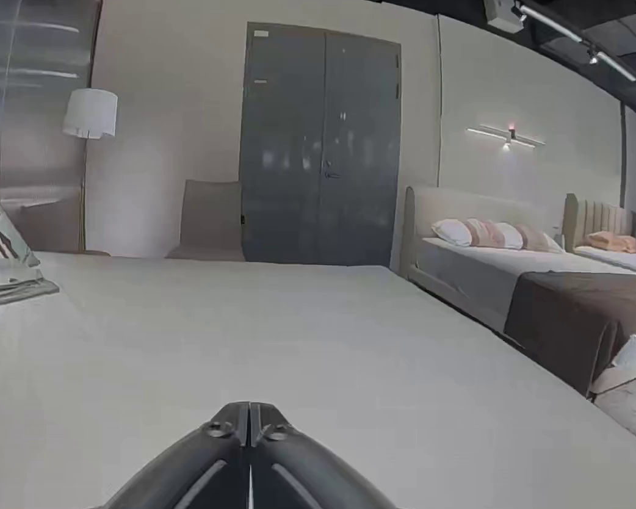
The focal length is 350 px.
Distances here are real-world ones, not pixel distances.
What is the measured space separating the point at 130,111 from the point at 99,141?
38.0cm

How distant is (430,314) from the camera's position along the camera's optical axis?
3.192 ft

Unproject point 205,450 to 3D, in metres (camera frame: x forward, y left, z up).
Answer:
(0.076, 0.027, -0.050)

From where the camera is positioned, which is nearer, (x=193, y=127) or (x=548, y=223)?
(x=193, y=127)

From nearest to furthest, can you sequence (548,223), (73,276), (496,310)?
(73,276)
(496,310)
(548,223)

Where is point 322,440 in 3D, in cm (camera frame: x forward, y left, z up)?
(41.5, -1.3, -24.3)

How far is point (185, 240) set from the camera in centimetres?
203.1

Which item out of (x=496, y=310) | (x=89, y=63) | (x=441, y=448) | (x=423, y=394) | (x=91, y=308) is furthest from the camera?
(x=89, y=63)

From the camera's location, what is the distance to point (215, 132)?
2.72m

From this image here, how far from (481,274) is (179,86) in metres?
2.75

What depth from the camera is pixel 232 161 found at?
2.80 meters

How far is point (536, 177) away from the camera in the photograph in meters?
3.52

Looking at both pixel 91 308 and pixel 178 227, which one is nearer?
pixel 91 308

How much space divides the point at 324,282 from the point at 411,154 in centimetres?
235.8

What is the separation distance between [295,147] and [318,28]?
1157mm

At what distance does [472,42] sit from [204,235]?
3.36 metres

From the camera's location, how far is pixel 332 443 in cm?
41.2

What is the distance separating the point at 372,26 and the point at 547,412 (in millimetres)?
3369

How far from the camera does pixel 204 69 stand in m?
2.60

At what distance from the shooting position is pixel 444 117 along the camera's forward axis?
3.14 meters

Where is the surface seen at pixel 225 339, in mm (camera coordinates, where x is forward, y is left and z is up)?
(686, 188, -176)

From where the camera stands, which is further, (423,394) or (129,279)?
(129,279)

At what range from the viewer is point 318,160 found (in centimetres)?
297.2
